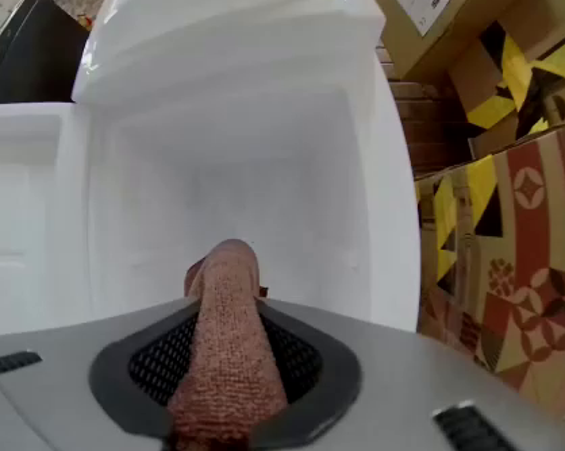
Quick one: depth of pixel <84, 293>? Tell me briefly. Depth: 0.139 m.
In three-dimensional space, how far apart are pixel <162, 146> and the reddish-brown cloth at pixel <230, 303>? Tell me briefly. It comes to 0.206 m.
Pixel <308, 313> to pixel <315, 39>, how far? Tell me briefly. 0.180 m or so.
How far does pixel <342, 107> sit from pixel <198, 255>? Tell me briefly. 0.289 m or so.
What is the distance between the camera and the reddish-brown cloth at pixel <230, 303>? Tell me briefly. I'd say 0.087 m.
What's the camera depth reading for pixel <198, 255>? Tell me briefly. Depth: 0.316 m.
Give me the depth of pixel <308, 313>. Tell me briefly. 0.093 m from the camera.
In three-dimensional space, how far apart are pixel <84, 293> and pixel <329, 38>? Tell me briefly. I'd say 0.314 m.
